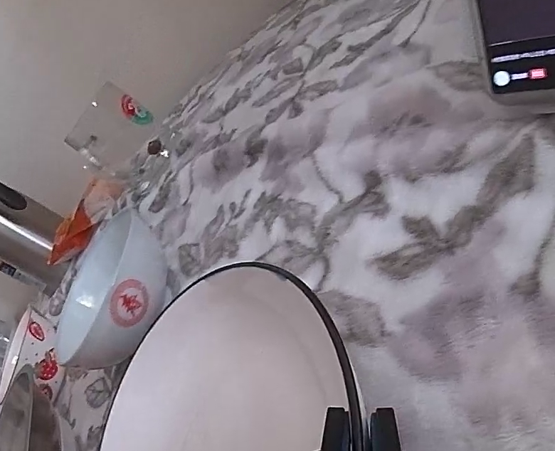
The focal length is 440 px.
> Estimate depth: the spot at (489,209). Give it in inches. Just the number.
5.6
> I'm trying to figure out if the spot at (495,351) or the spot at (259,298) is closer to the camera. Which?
spot at (495,351)
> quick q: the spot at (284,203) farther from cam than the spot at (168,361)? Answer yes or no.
yes
